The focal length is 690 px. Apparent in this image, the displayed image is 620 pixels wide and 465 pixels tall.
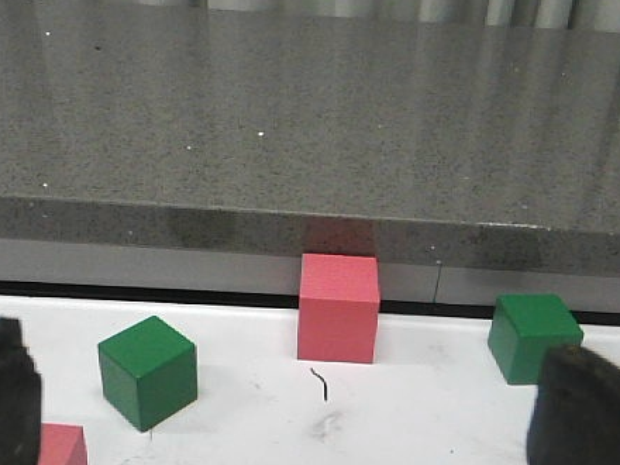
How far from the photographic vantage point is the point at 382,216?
0.55 meters

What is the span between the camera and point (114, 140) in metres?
0.64

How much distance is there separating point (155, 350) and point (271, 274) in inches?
5.72

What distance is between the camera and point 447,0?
109.0 cm

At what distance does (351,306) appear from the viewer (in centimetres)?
50.8

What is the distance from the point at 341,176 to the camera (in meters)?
0.60

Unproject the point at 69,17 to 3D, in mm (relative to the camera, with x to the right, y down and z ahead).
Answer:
(-346, -310, 994)

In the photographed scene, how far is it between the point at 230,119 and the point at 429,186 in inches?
8.87

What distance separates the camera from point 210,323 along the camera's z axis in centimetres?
57.0

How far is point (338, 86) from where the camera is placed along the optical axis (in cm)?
80.1

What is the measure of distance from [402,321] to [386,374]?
0.218ft

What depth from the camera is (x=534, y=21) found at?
1102 millimetres

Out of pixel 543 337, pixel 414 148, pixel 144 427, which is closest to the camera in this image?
pixel 144 427

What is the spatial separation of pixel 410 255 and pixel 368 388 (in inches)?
4.46

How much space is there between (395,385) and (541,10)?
791 mm

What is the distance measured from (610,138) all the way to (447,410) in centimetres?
36.5

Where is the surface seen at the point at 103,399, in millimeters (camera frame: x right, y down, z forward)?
(-146, 118, 492)

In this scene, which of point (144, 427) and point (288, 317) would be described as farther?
point (288, 317)

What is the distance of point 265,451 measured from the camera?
461mm

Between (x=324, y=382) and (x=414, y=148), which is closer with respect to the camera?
(x=324, y=382)

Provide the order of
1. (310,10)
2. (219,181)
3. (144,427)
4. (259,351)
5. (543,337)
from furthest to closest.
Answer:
(310,10)
(219,181)
(259,351)
(543,337)
(144,427)

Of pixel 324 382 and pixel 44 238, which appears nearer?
pixel 324 382

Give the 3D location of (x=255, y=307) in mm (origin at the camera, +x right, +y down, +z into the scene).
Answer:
(-46, 65, 591)
